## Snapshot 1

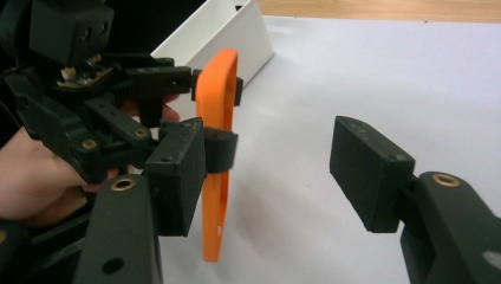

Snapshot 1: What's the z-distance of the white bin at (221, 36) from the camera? Somewhere near 12.6 inches.
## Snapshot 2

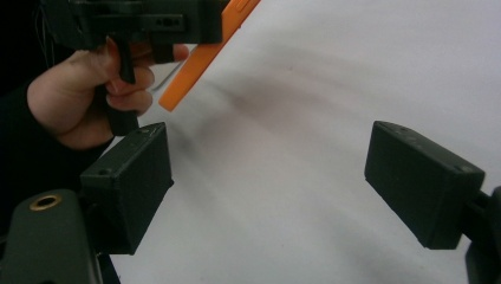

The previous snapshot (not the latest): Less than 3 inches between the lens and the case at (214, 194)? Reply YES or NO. NO
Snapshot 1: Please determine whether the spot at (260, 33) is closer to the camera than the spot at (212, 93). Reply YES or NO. NO
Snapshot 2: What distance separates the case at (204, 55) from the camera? Estimated at 6.3 inches.
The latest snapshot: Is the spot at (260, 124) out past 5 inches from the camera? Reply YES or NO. YES
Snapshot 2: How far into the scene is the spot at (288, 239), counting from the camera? The depth is 6.6 inches.
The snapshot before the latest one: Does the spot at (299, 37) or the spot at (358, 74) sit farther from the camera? The spot at (299, 37) is the more distant one.
